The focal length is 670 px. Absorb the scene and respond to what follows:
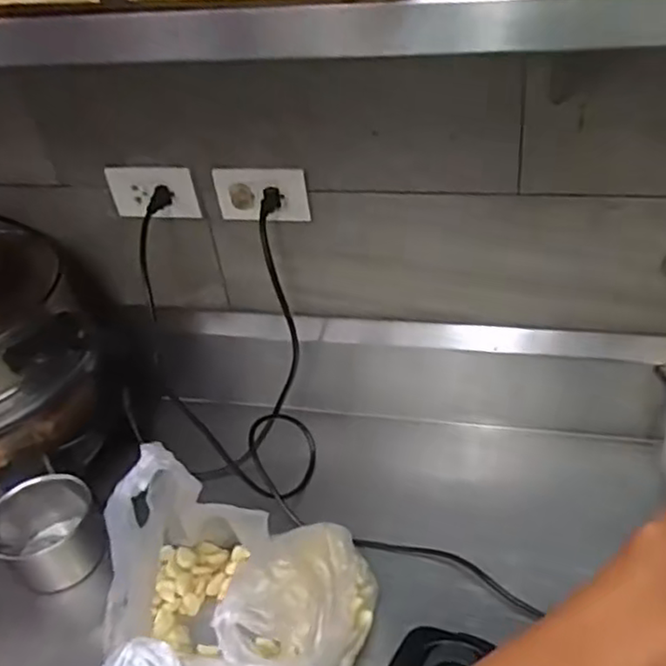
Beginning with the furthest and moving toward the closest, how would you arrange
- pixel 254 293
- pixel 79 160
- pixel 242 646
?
pixel 254 293 > pixel 79 160 > pixel 242 646

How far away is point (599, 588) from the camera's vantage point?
241 mm

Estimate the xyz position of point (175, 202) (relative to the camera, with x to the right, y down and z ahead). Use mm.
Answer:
(-201, -168, 879)

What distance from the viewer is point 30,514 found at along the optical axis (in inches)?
34.03

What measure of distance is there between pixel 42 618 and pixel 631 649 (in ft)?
2.64

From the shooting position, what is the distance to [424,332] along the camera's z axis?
94.1cm

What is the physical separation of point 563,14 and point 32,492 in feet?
2.68

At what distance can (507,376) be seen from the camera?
95.6 centimetres

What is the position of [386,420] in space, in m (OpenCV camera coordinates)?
(0.081, 0.127, 0.965)

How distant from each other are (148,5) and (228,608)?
0.48m

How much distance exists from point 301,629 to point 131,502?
0.18m

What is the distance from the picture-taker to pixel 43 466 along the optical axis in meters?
0.91

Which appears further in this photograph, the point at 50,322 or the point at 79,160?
the point at 79,160

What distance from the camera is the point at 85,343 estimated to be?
883mm

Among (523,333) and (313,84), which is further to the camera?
(523,333)

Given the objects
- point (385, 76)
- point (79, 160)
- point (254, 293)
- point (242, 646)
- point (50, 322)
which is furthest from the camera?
point (254, 293)

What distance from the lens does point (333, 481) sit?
3.045 ft

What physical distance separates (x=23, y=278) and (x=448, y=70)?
54.8 centimetres

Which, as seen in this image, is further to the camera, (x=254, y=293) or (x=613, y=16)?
(x=254, y=293)

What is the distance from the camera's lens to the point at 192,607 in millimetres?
784

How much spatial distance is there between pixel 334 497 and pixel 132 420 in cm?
32.0

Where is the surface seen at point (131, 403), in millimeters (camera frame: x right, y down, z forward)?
(-288, 103, 987)

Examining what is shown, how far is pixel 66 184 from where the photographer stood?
0.91m
